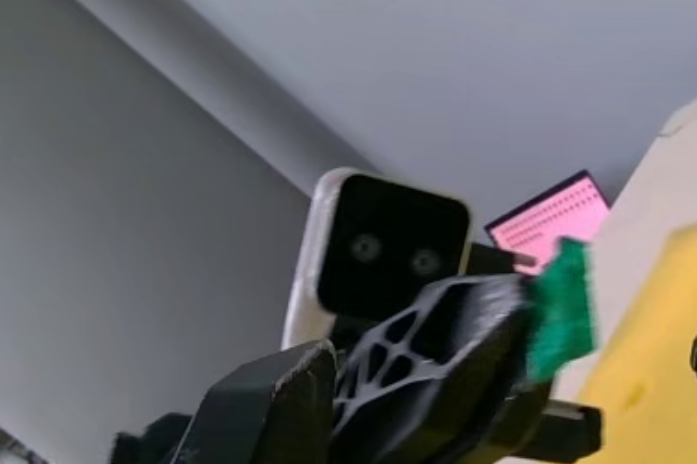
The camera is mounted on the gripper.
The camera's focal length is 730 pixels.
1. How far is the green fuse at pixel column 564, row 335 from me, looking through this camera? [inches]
3.9 inches.
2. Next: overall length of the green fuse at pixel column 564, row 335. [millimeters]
18 millimeters.
